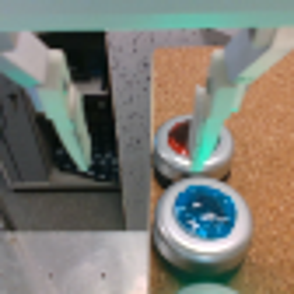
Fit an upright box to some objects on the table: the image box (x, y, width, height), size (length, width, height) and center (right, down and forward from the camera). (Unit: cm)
round silver tin: [154, 178, 98, 98]; [6.4, 6.3, 4.1]; [3.7, 6.0, 26.0] cm

